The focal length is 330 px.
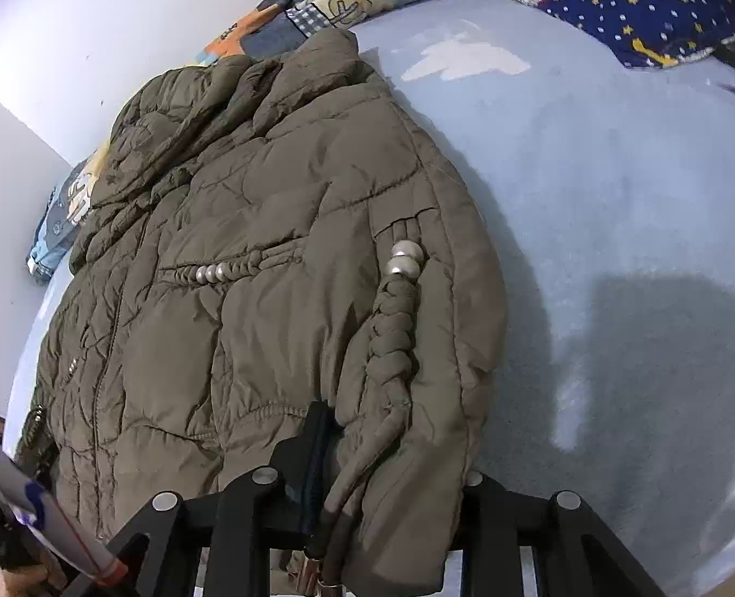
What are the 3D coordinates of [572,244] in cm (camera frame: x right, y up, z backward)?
(9.0, 2.5, -12.5)

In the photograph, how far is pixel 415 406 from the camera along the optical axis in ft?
0.266

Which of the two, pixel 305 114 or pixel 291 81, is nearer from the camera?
pixel 305 114

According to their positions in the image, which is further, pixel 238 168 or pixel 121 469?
pixel 238 168

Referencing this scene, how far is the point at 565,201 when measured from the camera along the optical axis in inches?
5.40

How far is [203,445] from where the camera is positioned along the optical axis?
12.6cm

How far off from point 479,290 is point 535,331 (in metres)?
0.038

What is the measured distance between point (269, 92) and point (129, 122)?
0.761 feet

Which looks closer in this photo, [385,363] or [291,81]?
[385,363]

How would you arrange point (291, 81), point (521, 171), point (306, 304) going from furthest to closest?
point (291, 81)
point (521, 171)
point (306, 304)

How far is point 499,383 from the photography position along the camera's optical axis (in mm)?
112

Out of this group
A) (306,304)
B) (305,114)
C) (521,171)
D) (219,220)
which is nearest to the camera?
(306,304)

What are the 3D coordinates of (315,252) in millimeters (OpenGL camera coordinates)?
(-22, 20, -141)

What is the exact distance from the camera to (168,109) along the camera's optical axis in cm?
30.7

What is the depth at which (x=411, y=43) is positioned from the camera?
325mm

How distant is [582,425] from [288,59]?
403mm

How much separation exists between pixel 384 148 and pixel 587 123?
138 millimetres

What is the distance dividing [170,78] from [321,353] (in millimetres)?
444

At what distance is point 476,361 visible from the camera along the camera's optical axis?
0.086 m

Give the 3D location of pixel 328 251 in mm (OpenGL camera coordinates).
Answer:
(-16, 20, -138)

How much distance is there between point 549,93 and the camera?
18.4cm

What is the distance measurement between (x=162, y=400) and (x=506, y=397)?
0.523ft

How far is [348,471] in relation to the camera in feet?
0.232
